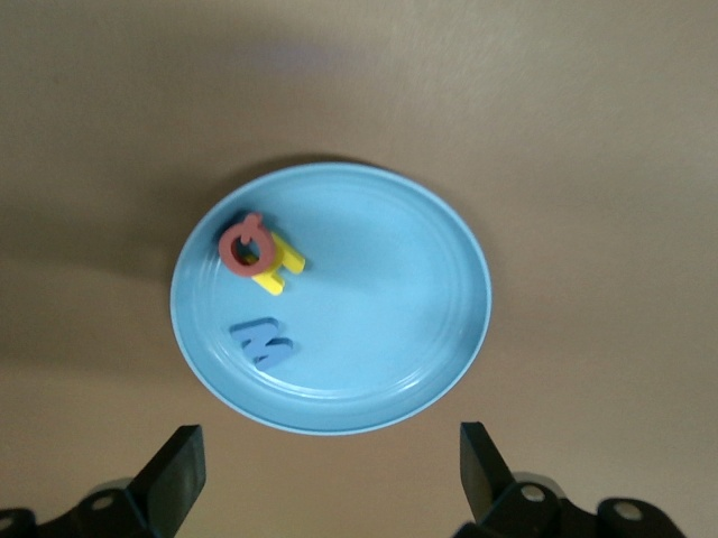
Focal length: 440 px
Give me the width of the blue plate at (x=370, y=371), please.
7.6 inches
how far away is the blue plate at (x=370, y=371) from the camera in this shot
12.4 inches
